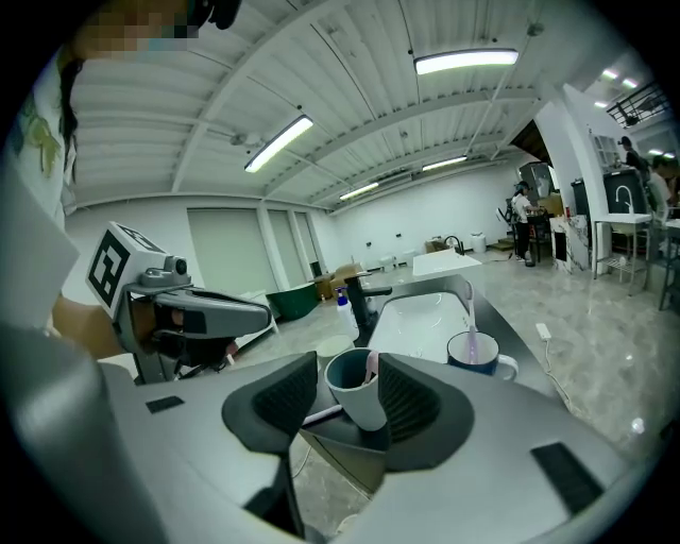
The blue cup near (x=475, y=353) sits 0.6 ft from the camera.
The vector from the blue cup near (x=475, y=353) to the spot at pixel (x=283, y=232) has a length of 14.9 ft.
The spot at pixel (x=415, y=187) sits 15.0 ft from the camera.
Of the two, the spot at pixel (x=374, y=243) and the spot at pixel (x=342, y=267), the farther is the spot at pixel (x=374, y=243).
The segment joining the spot at pixel (x=415, y=187) and the spot at pixel (x=342, y=267) has a length of 11.8 ft.
The depth of the spot at pixel (x=283, y=232) is 13.5 ft.
Between the spot at pixel (x=374, y=243) and the spot at pixel (x=479, y=198), the distance is 12.3 ft.
